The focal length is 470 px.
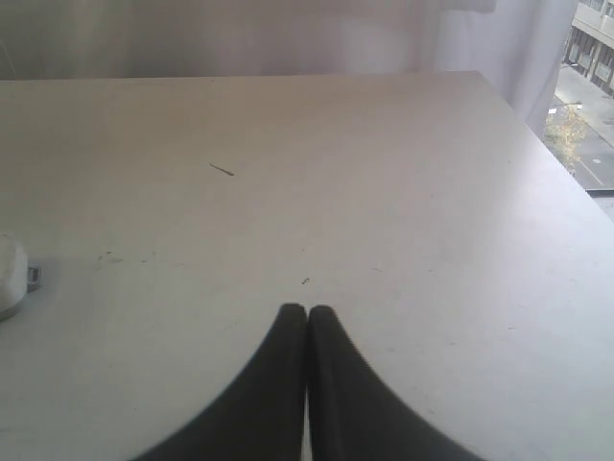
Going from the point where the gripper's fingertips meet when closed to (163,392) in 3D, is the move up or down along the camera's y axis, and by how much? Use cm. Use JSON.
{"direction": "down", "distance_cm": 7.1}

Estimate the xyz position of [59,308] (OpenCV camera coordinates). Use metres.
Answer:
(-0.167, 0.067, 0.322)

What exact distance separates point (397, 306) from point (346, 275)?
1.72 inches

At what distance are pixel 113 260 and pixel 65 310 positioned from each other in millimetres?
51

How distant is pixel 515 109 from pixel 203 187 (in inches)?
20.12

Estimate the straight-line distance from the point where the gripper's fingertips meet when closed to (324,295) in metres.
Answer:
0.204

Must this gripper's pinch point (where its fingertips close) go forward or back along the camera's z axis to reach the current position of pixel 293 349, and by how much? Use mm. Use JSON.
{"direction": "back", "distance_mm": 28}

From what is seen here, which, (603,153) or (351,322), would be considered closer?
(351,322)

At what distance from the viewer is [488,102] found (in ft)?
1.836

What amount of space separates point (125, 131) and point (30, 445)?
1.173 ft

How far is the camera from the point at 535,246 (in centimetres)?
35.4

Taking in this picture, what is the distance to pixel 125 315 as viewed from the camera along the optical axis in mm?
315

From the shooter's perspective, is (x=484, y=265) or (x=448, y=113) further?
(x=448, y=113)

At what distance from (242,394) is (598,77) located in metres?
2.762

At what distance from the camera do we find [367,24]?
0.640 meters

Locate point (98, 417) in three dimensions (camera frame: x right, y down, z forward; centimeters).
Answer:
(-11.2, 11.2, 25.8)

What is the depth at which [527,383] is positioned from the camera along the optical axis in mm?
264

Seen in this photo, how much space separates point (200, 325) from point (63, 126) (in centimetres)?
36.0

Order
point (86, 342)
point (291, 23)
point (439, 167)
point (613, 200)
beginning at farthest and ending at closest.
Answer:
point (613, 200) → point (291, 23) → point (439, 167) → point (86, 342)

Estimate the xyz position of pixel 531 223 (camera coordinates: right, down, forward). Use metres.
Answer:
(0.178, 0.011, 0.376)

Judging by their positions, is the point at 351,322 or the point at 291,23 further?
the point at 291,23

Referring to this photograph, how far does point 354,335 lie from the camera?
29.4 centimetres

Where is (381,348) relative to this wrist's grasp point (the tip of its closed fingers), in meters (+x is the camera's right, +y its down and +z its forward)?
(0.046, 0.052, 0.166)

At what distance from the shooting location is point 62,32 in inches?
25.01

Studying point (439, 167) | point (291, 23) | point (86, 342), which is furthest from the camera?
point (291, 23)

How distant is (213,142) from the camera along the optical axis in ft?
1.651

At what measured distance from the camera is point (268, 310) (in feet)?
1.028
